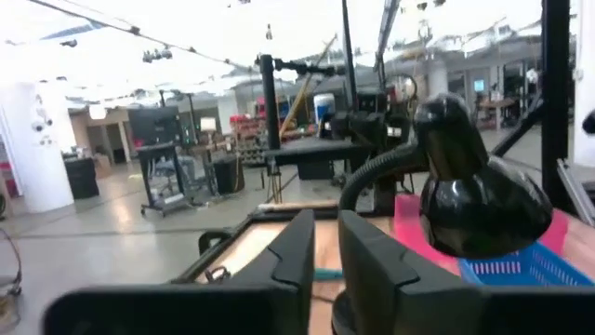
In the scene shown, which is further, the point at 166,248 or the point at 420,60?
the point at 420,60

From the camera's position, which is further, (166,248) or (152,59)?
(152,59)

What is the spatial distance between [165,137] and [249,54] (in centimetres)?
170.5

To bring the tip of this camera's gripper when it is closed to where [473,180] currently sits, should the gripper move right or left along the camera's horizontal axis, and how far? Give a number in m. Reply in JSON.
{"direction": "right", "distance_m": 0.182}

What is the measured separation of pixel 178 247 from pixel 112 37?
340.5cm

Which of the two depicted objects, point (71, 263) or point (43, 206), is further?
point (43, 206)

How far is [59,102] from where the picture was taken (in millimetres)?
4249

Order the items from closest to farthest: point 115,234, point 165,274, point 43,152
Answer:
point 165,274
point 115,234
point 43,152

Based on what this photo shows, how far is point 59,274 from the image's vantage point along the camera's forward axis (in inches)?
91.30

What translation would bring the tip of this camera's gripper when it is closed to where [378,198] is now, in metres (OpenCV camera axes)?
(0.208, 0.059, 0.725)

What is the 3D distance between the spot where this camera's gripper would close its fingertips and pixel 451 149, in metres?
0.270

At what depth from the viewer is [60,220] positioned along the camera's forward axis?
11.581ft

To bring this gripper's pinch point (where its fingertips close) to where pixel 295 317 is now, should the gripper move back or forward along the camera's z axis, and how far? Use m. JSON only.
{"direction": "back", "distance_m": 0.062}

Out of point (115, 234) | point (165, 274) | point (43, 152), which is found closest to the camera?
point (165, 274)

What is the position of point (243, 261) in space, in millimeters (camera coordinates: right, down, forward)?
(-130, 207, 688)

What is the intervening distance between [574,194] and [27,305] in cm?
286.3

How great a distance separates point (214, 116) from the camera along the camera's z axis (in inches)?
178.35

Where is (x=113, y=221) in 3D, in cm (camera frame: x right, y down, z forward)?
(-200.5, 55.5, 321.6)

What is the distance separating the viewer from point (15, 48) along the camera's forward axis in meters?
3.827

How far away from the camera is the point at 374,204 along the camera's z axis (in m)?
0.845

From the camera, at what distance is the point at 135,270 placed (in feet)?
7.202

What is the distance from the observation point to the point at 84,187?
4372 mm

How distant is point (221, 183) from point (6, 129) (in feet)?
9.007

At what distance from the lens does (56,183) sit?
4.089 metres

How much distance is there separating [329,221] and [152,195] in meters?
3.384

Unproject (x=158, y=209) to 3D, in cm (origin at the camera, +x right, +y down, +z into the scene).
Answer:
(-158.2, 44.1, 334.9)

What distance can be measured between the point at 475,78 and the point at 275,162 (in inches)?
165.60
